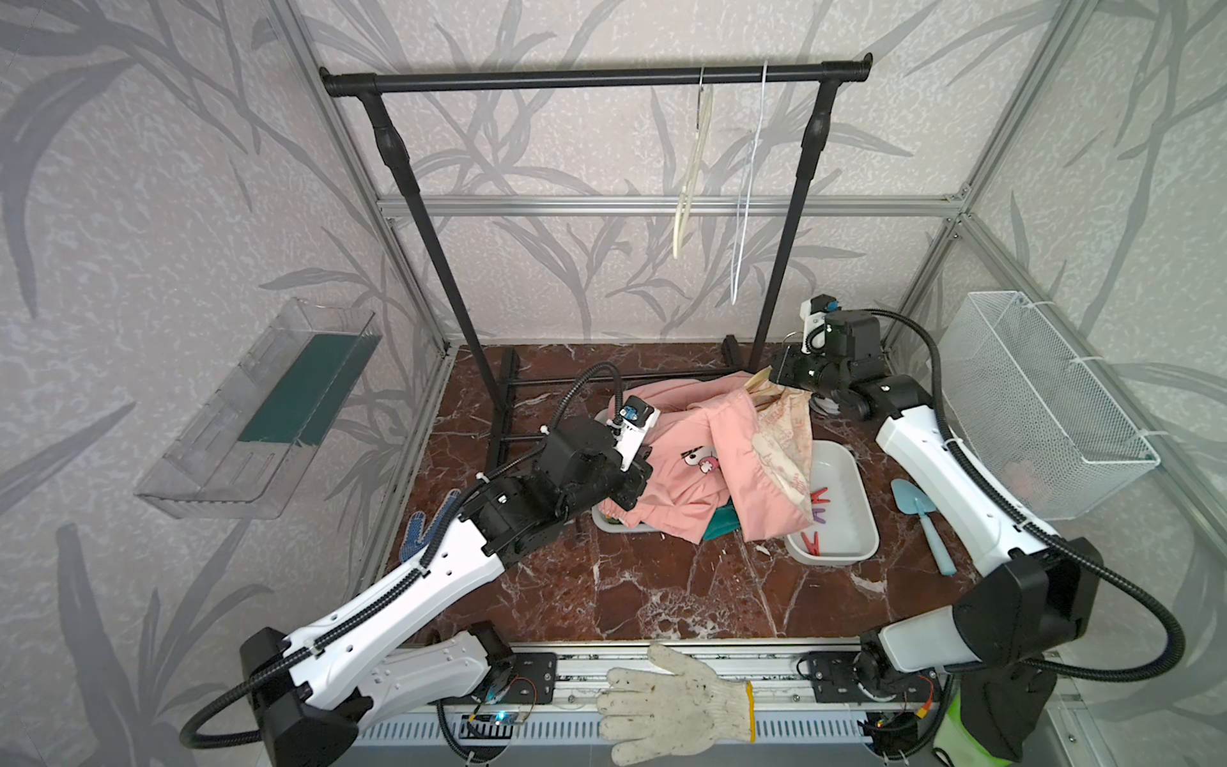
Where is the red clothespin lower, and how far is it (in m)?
(811, 546), 0.882 m
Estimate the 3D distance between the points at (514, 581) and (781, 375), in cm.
59.6
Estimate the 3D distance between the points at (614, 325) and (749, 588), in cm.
69.8
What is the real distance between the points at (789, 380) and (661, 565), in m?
0.418
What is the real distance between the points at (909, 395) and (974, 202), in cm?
63.3
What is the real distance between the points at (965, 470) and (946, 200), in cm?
71.4
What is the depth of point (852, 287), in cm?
115.5
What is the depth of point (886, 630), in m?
0.647
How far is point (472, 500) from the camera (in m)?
0.493
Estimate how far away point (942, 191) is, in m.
0.961
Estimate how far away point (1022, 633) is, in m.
0.419
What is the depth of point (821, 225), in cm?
102.6
